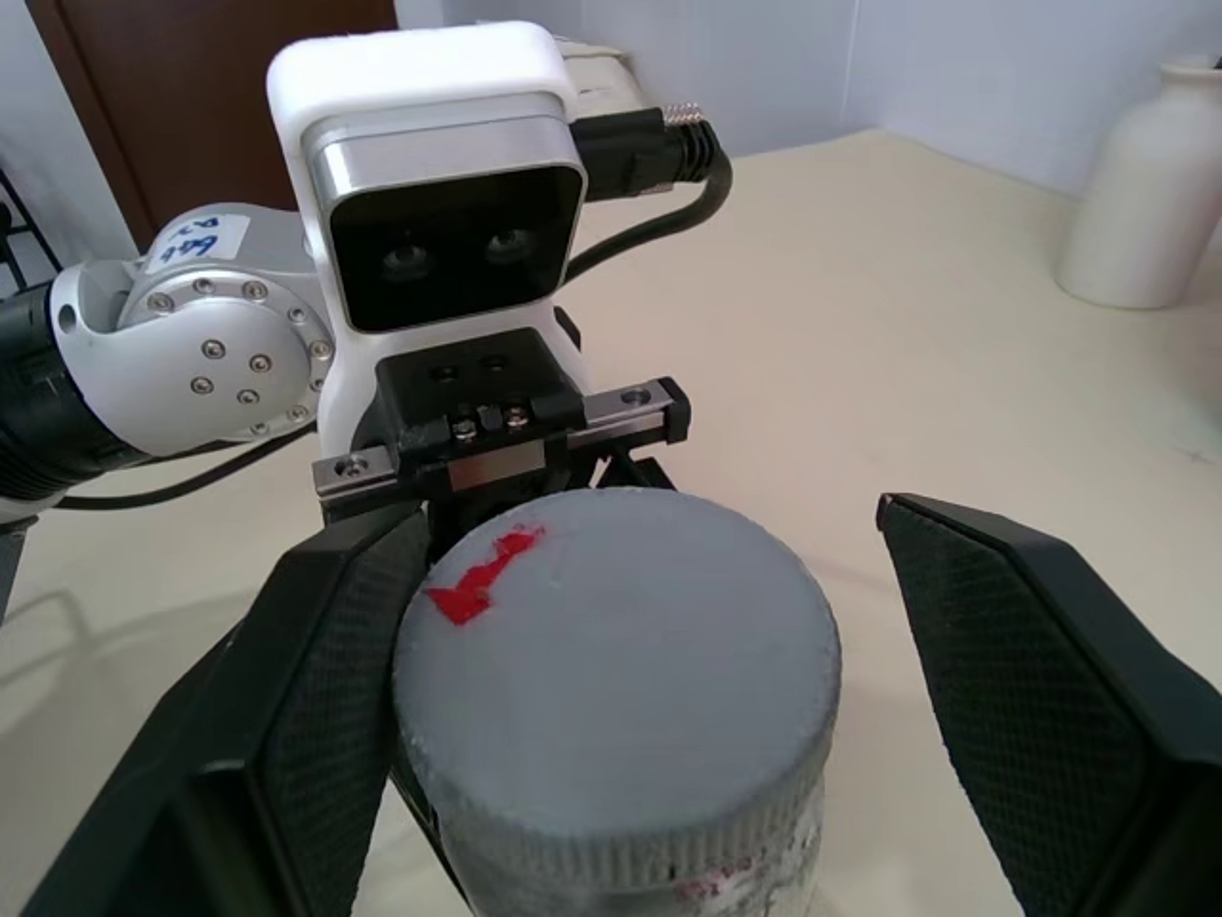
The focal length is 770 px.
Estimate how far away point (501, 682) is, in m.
0.078
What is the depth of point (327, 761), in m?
0.066
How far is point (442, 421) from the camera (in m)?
0.144
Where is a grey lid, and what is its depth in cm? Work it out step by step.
Pixel: (611, 652)
Endpoints: (396, 702), (837, 702)
Apparent size = 837 − 396 = 441 px
Real size ≈ 4.4 cm
Depth = focal length × real size / apparent size = 770 × 4.4 / 441 = 7.7 cm
